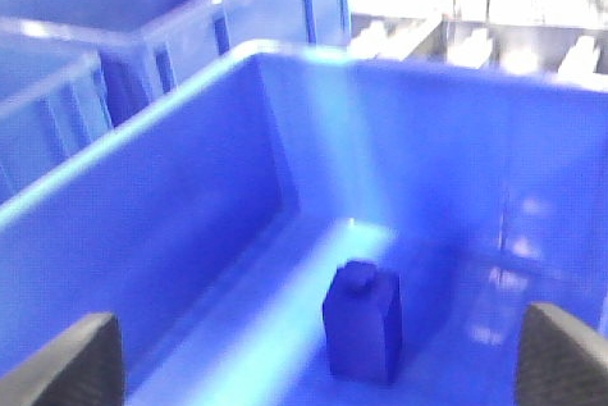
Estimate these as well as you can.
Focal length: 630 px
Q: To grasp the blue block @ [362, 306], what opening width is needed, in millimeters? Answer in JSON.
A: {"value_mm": 53}
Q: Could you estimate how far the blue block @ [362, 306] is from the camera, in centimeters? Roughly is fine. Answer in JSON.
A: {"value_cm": 41}
